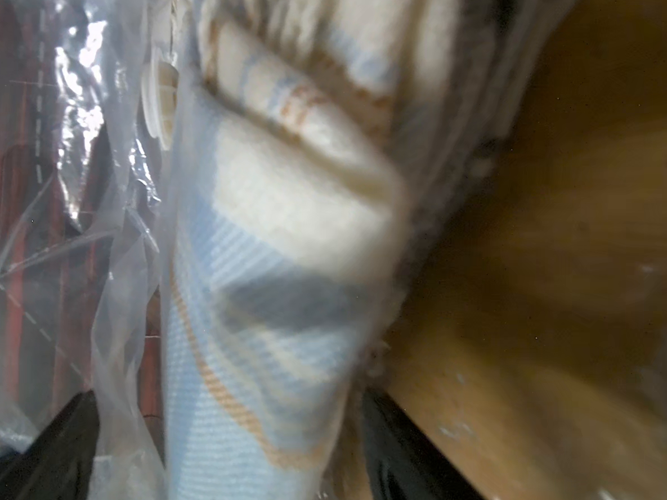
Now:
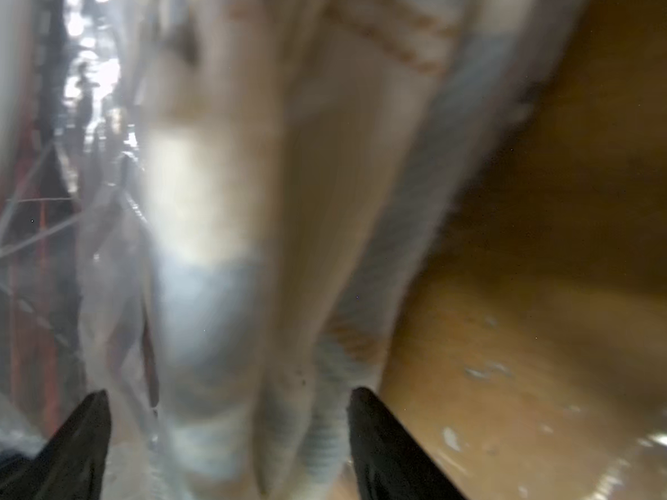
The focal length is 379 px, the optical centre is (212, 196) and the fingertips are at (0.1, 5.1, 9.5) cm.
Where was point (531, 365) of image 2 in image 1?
[490, 429]
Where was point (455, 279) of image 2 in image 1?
[431, 330]
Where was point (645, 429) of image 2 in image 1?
out of view
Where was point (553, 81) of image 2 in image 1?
[512, 139]
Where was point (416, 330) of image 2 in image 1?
[398, 379]
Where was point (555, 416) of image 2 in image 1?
[508, 486]
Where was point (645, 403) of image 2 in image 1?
[583, 484]
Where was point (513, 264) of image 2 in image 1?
[477, 322]
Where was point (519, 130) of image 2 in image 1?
[480, 187]
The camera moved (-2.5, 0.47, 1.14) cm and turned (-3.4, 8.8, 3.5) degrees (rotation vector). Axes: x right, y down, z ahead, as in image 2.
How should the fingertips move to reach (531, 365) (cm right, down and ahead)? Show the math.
In image 1: (490, 429)
Lens distortion: small
Corrected for the turn = (490, 429) rotated by (3.4, -8.8, -3.5) degrees = (413, 366)
Parallax in x = 413 - 531 = -118 px
Pixels from centre = 413 - 212 = 201 px
Depth = (focal length * move right - pixels from centre * move ahead) / parallax = (379 * (-2.5) - 201 * 1.14) / (-118) = (-947.5 - 229.14) / (-118) = -1176.64 / (-118) = 10.0 cm
Right of the camera: about 8.4 cm
Down from the camera: about 4.2 cm
Offset = (right, down, depth) - fingertips = (8.4, 4.2, 10.0) - (0.1, 5.1, 9.5) = (8.3, -0.9, 0.5) cm
If I closed now, would that point be between the fingertips? no
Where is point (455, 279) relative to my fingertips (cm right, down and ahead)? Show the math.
In image 1: (431, 330)
Lens distortion: small
Corrected for the turn = (431, 330) rotated by (3.4, -8.8, -3.5) degrees = (362, 286)
Parallax in x = 362 - 455 = -93 px
Pixels from centre = 362 - 212 = 150 px
Depth = (focal length * move right - pixels from centre * move ahead) / parallax = (379 * (-2.5) - 150 * 1.14) / (-93) = (-947.5 - 171) / (-93) = -1118.5 / (-93) = 12.0 cm
Right of the camera = (x - centre x) * depth / focal length = (455 - 212) * 12.0 / 379 = 7.7 cm
Down from the camera = (y - centre y) * depth / focal length = (279 - 196) * 12.0 / 379 = 2.6 cm
Offset = (right, down, depth) - fingertips = (7.7, 2.6, 12.0) - (0.1, 5.1, 9.5) = (7.6, -2.5, 2.5) cm
If I closed now, would that point be between the fingertips? no
